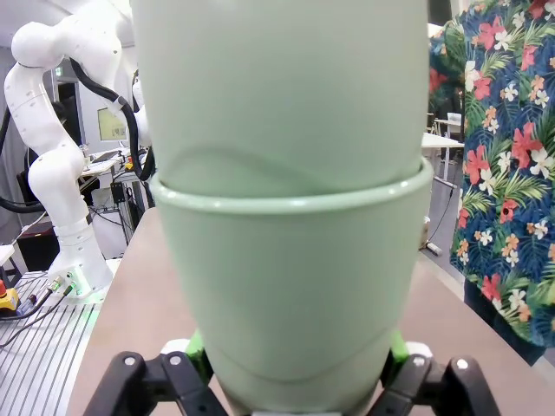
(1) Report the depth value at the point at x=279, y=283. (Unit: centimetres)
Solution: Around 6.1 cm.
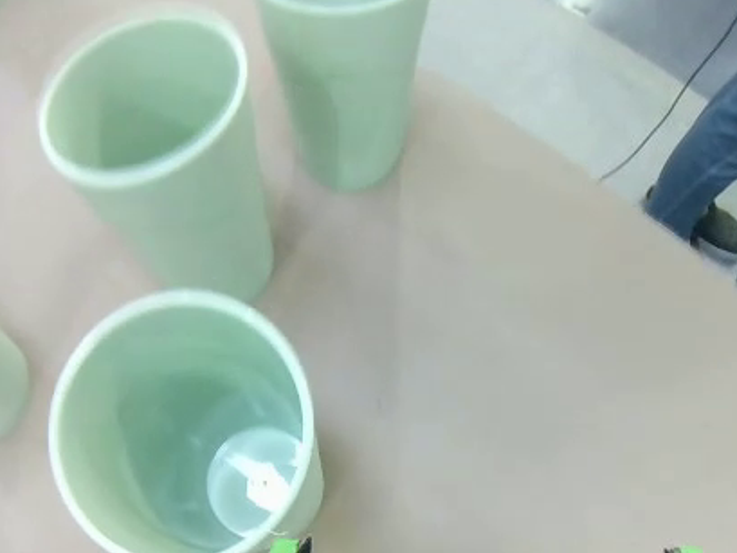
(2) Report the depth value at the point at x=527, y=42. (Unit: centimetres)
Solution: Around 168.4 cm.
